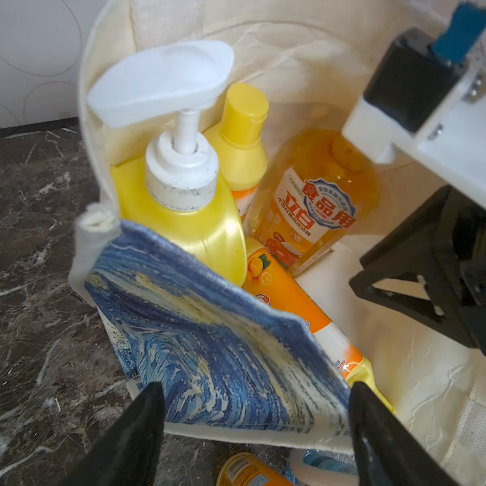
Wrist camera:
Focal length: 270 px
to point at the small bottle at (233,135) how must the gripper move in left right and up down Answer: 1.4 centimetres to the left, 6.8 centimetres up
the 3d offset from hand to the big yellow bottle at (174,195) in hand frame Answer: 3.9 centimetres to the left, 4.8 centimetres up, 6.3 centimetres forward
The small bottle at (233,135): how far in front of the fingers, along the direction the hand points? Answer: 11.2 centimetres
